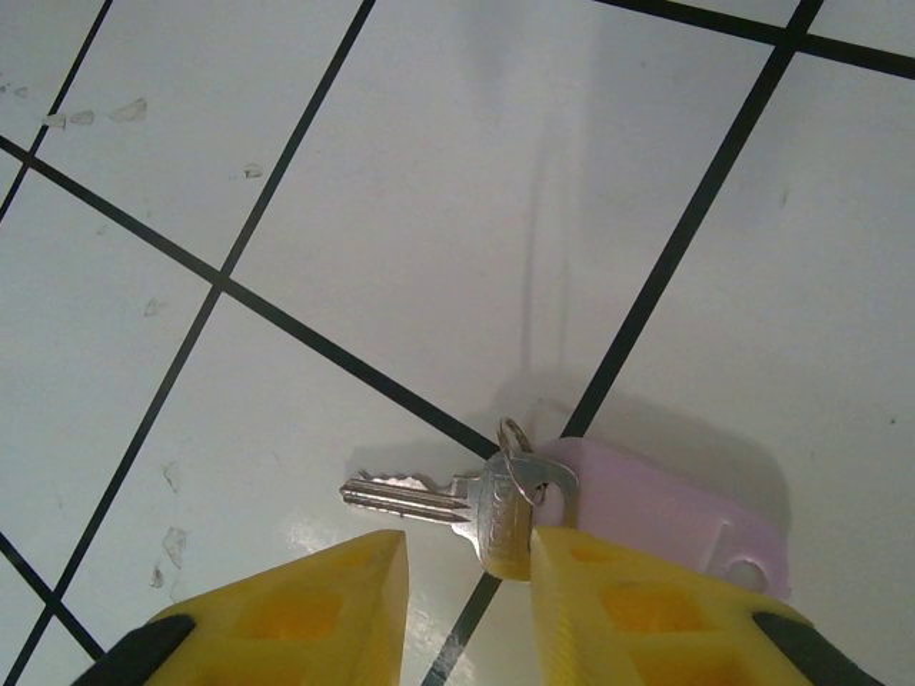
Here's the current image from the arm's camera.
After mirroring the image left-to-right, would the key near column 501, row 512 sit to the right or left of the lilac tag near column 665, row 512?
[A] left [B] right
Answer: B
Facing the camera, which way do I nudge the key near column 501, row 512 so it gets nearer the lilac tag near column 665, row 512, my left or right?
[A] right [B] left
Answer: B
